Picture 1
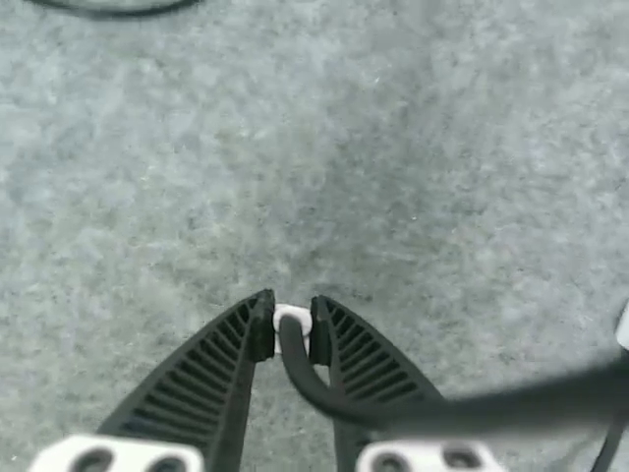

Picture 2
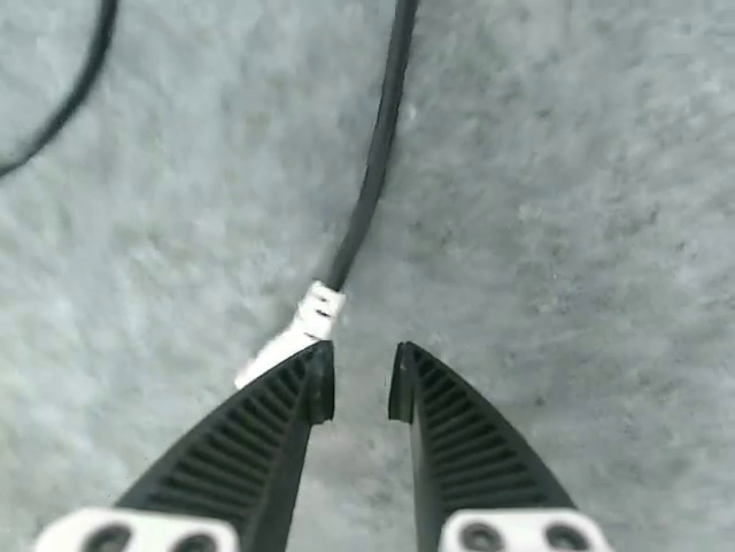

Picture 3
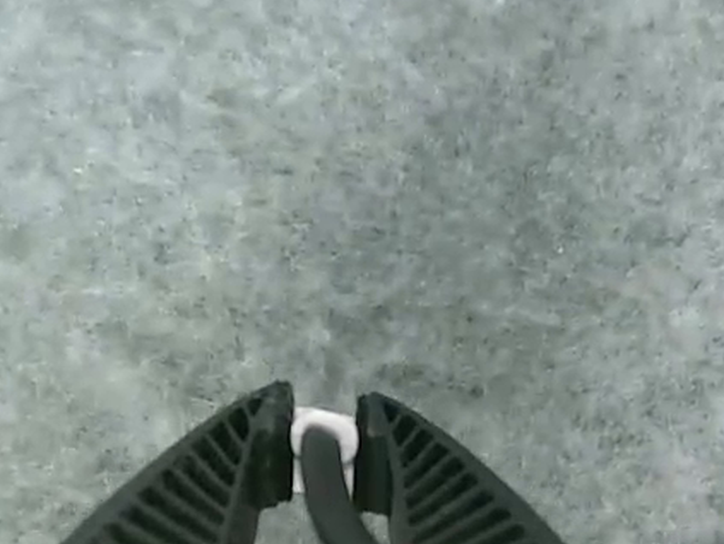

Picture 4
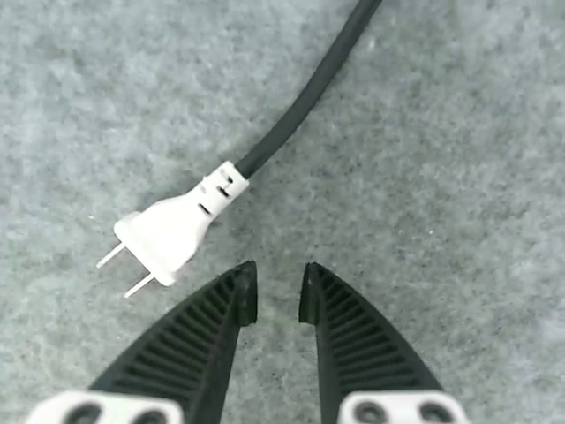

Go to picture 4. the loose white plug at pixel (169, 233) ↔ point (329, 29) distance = 78 mm.
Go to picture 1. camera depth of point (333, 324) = 122 mm.
